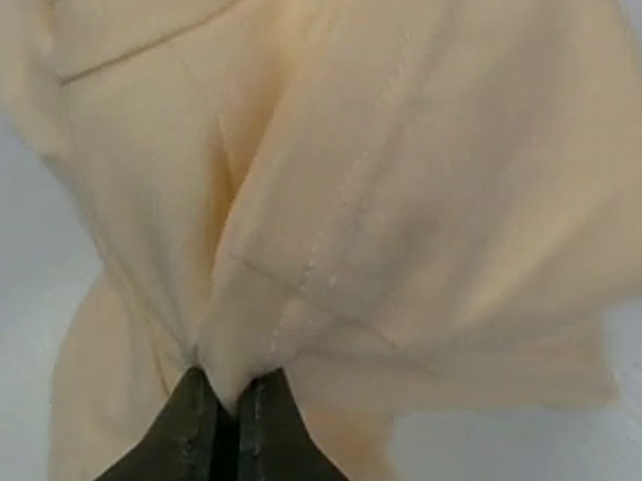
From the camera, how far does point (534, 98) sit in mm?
150

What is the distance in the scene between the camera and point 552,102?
151 millimetres

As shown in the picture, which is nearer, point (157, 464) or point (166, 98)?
point (157, 464)

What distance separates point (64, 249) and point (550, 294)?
26.6 cm

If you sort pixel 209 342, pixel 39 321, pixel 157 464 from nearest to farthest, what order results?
1. pixel 157 464
2. pixel 209 342
3. pixel 39 321

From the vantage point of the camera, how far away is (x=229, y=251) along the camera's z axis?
138mm

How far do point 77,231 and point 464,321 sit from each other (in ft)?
0.841

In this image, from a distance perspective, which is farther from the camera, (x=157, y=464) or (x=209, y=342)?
(x=209, y=342)

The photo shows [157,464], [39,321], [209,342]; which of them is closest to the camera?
[157,464]

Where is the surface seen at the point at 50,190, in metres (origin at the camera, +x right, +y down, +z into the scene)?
(-0.115, -0.021, 0.376)

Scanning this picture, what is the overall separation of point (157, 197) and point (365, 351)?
4.2 centimetres

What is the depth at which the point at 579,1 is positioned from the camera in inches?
5.94

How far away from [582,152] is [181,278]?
0.228 feet

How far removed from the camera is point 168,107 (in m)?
0.140

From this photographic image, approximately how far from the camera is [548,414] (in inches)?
13.37

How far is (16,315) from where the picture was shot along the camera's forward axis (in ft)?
1.221

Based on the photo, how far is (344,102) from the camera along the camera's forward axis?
0.140 metres

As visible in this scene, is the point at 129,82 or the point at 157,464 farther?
the point at 129,82

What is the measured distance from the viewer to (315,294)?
0.141 m

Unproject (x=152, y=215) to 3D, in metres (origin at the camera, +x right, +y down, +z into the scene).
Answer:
(-0.027, -0.004, 0.141)

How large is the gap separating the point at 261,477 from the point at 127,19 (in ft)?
0.264

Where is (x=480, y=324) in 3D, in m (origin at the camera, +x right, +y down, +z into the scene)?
(0.026, 0.014, 0.151)

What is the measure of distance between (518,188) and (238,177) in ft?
0.153
